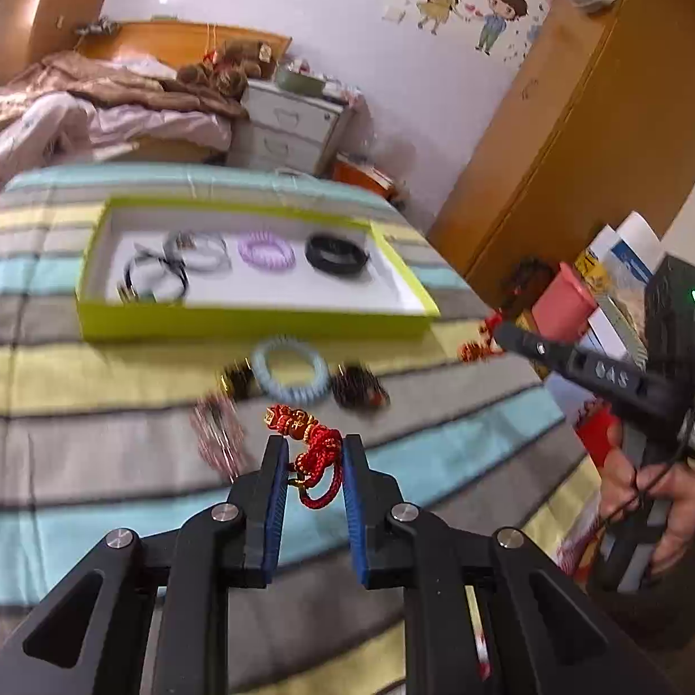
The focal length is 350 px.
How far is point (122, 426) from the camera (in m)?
0.16
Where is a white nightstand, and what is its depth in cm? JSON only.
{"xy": [290, 131], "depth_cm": 114.0}
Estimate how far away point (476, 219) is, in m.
1.08
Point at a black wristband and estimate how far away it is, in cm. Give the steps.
Pixel: (328, 254)
Endpoints: (306, 247), (366, 264)
Size in pixels = √((366 − 306)² + (264 − 247)²) = 62 px
True size ≈ 6.1 cm
Depth = focal length × true size / size in pixels = 350 × 6.1 / 62 = 34.4 cm
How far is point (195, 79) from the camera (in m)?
1.01
